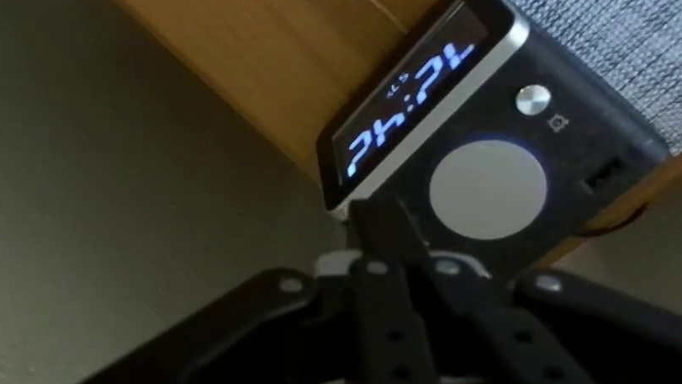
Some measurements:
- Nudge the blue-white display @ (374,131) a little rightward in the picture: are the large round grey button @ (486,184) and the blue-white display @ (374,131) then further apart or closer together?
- closer together
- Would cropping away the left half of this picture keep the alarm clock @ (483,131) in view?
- yes
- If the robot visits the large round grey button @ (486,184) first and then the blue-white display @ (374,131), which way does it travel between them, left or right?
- left
